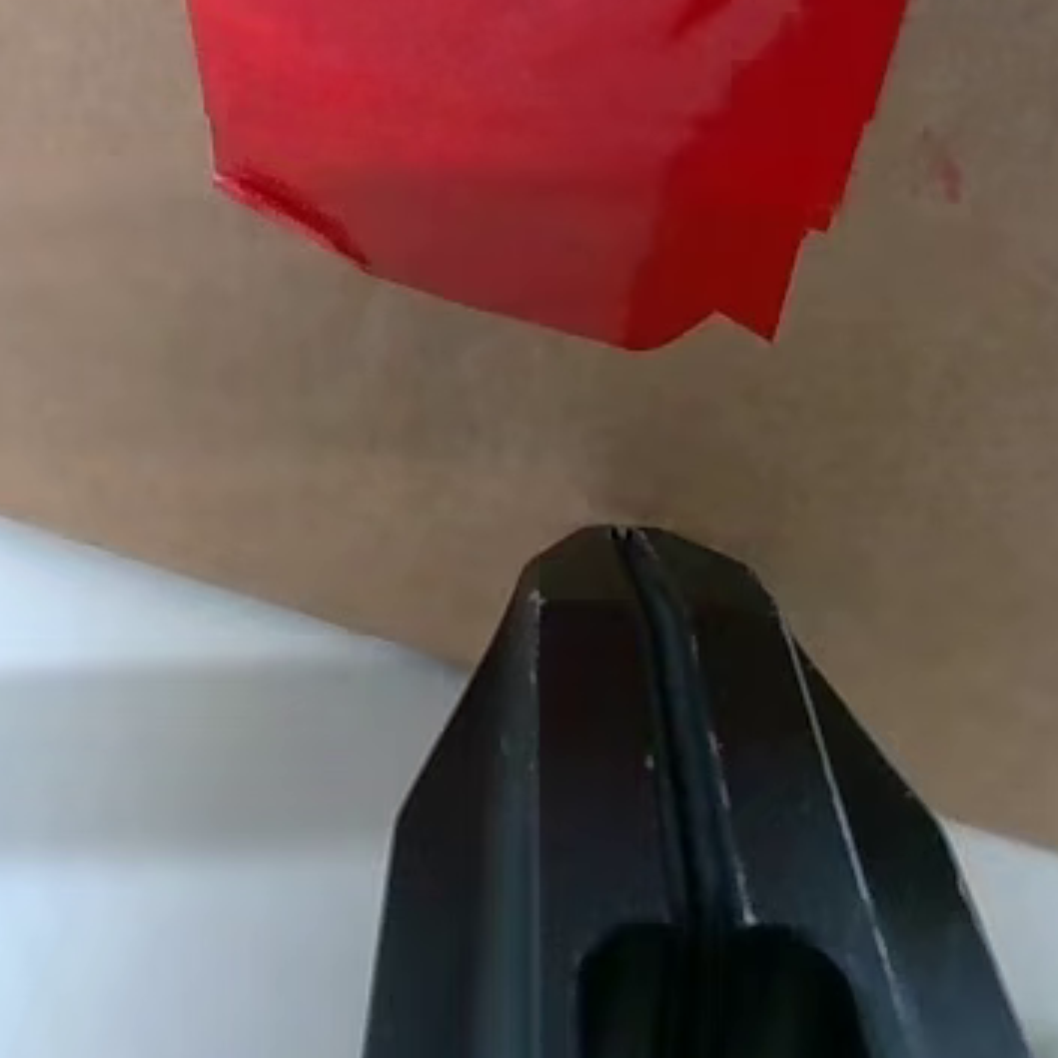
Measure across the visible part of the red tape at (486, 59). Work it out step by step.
Real size: about 4.3 cm
Edge pixels: (199, 59), (888, 59)
Size in pixels = 888 - 199 = 689 px
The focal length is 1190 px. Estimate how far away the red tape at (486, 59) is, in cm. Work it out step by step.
Depth = focal length * real size / size in pixels = 1190 * 4.3 / 689 = 7.4 cm
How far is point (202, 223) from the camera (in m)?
0.086
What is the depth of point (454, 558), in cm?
10.1
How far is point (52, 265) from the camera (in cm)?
9.3
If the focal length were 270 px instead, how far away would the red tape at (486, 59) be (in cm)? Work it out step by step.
Depth = focal length * real size / size in pixels = 270 * 4.3 / 689 = 1.7 cm
